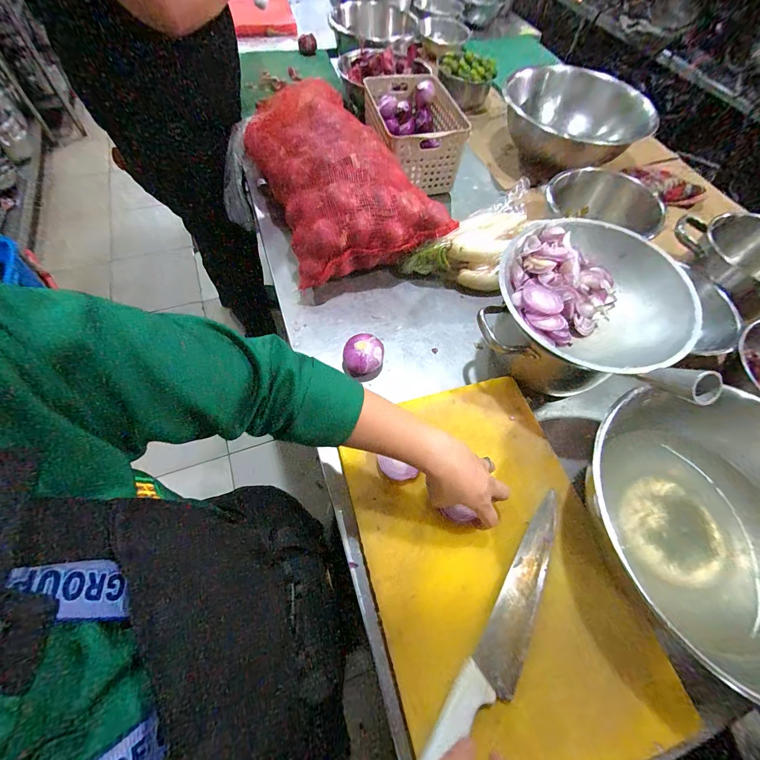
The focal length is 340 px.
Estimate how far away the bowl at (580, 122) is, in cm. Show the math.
Edge pixels: (507, 122), (659, 122)
True size ≈ 40.4 cm
Size in pixels = 659 - 507 = 152 px
Distance = focal length · true size / size in pixels = 340 · 40.4 / 152 = 90.4 cm
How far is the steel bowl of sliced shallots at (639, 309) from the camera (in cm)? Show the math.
Edge pixels: (504, 300), (701, 301)
True size ≈ 28.8 cm
Size in pixels = √((701 - 504)² + (301 - 300)²) = 197 px
Distance = focal length · true size / size in pixels = 340 · 28.8 / 197 = 49.7 cm
